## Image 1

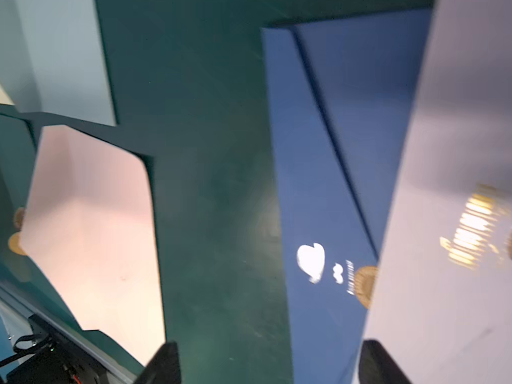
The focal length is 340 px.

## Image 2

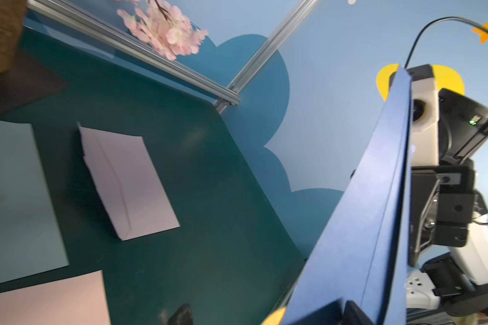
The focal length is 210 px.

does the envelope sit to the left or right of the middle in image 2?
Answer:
left
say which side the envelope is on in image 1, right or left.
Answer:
right
